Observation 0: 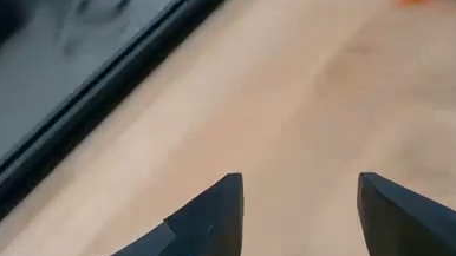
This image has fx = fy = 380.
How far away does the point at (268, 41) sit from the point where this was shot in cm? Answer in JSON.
{"value_cm": 26.9}
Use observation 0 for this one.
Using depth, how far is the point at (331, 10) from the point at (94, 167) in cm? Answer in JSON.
{"value_cm": 19.4}
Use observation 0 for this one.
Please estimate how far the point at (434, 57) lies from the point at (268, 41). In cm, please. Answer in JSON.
{"value_cm": 10.9}
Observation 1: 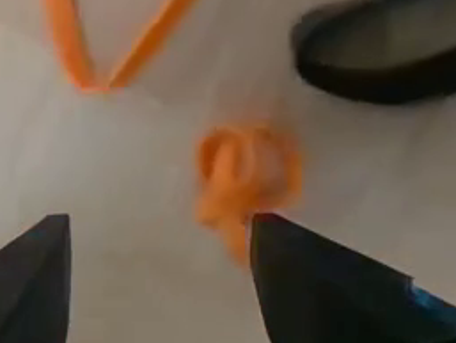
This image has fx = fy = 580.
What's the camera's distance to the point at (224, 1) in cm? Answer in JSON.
{"value_cm": 12.5}
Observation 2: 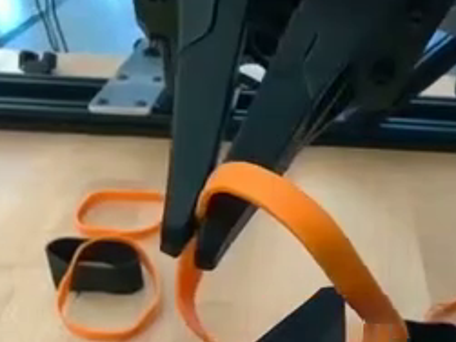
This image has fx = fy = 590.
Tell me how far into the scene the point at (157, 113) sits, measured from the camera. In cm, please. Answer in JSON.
{"value_cm": 50.2}
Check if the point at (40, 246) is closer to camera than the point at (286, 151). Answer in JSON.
{"value": false}
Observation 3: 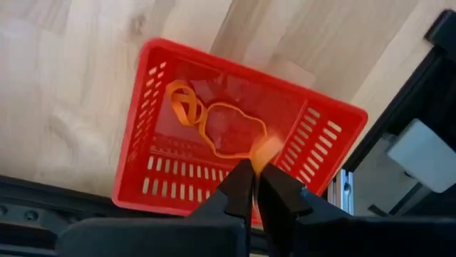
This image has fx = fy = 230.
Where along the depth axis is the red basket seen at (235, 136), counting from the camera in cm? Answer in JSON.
{"value_cm": 21.3}
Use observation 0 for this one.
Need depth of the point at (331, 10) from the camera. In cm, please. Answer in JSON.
{"value_cm": 26.9}
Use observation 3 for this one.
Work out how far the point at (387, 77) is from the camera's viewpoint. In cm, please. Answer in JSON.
{"value_cm": 21.5}
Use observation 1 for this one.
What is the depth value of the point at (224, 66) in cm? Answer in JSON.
{"value_cm": 13.1}
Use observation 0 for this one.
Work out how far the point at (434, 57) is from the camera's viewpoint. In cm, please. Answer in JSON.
{"value_cm": 21.9}
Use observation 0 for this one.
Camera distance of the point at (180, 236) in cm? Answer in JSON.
{"value_cm": 6.9}
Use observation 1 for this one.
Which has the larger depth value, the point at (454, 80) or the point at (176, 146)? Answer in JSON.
{"value": "point at (176, 146)"}
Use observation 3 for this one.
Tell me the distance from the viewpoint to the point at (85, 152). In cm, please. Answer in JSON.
{"value_cm": 19.5}
